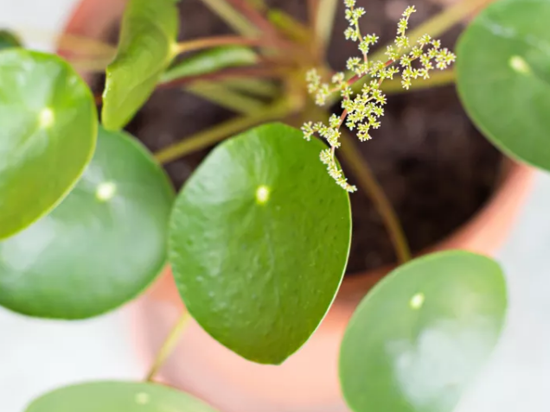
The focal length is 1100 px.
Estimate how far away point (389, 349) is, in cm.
29.2
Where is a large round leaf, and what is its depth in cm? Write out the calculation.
Position in the image: (261, 243)
Opposite edges: (252, 360), (270, 125)
Apparent span = √((270 − 252)² + (360 − 125)²) = 236 px
Physical span ≈ 5.6 cm
Depth = focal length × physical span / apparent span = 1100 × 5.6 / 236 = 26.1 cm
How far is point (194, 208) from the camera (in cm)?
26.9
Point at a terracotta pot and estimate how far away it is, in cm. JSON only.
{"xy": [310, 372], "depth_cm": 36.3}
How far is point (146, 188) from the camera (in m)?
0.295
